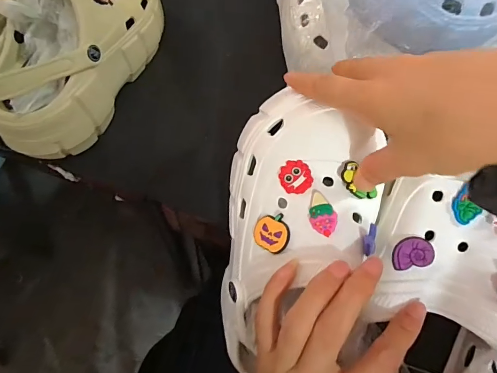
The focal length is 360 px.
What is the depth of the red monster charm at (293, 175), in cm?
26.0
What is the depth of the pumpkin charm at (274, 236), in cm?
26.2
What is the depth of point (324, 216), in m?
0.246
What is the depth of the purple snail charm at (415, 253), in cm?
24.8
